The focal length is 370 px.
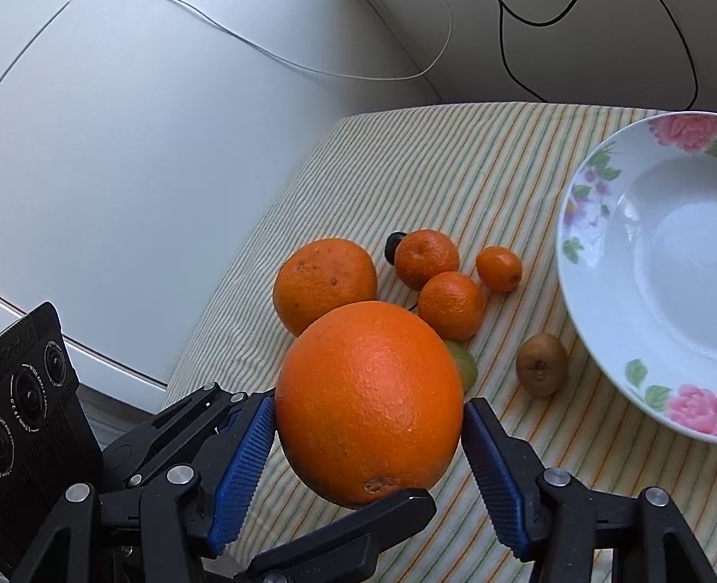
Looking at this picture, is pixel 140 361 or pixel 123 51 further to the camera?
pixel 140 361

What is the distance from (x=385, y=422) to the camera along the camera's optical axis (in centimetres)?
8.9

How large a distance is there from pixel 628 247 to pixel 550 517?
0.146m

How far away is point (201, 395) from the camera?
0.162 meters

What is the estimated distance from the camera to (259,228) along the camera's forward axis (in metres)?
0.439

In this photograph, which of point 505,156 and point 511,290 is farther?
point 505,156

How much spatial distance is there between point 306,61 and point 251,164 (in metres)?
0.164

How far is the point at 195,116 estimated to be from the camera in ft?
1.200

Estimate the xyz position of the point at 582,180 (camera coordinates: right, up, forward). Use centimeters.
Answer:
(11.5, 5.8, 15.9)

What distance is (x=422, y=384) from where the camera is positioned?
9.6 centimetres

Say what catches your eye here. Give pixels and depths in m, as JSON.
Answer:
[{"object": "held orange", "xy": [367, 398], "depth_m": 0.092}, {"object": "resting orange", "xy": [322, 284], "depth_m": 0.228}, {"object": "flower plate", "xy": [590, 302], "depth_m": 0.135}]

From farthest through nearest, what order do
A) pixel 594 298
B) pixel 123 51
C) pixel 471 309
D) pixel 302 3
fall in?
pixel 302 3 → pixel 123 51 → pixel 471 309 → pixel 594 298

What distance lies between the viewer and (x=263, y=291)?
0.355 meters

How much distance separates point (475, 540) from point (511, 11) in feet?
1.706

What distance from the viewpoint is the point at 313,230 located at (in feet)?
1.172

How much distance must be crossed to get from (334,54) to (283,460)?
0.498 m

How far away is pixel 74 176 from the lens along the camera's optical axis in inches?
11.63

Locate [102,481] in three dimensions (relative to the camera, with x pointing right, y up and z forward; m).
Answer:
(-0.106, -0.076, 0.110)
